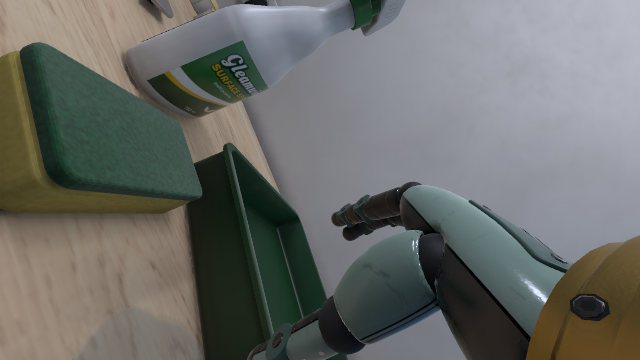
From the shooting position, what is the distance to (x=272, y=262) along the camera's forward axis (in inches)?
14.18

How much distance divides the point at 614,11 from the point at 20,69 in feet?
3.638

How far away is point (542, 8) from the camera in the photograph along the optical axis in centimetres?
64.4

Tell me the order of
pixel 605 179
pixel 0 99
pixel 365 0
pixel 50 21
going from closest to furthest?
pixel 0 99 < pixel 50 21 < pixel 365 0 < pixel 605 179

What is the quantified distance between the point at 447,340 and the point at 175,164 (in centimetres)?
77.0

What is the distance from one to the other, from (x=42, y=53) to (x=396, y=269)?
0.157 meters

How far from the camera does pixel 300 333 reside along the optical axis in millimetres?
90

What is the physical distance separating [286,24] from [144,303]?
234 millimetres

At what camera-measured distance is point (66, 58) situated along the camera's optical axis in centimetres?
11.0

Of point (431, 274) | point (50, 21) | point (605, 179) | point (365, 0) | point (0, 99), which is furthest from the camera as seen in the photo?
point (605, 179)

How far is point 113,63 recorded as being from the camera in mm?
194

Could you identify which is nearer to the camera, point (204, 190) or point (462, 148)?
point (204, 190)

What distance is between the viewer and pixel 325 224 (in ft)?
2.124

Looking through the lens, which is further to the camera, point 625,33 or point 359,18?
point 625,33

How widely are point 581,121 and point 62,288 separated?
3.186ft

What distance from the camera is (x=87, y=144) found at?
0.103 metres

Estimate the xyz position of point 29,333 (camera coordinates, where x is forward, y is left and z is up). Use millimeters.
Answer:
(87, 103, -54)

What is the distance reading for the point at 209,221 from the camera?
19.7 centimetres

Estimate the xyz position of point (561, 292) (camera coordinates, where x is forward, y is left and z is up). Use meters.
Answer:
(0.040, -0.039, -0.018)

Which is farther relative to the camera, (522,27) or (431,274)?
(522,27)

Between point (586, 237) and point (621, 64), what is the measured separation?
457mm

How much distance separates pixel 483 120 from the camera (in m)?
0.644

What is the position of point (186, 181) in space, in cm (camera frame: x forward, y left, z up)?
(16.5, 8.9, -0.1)
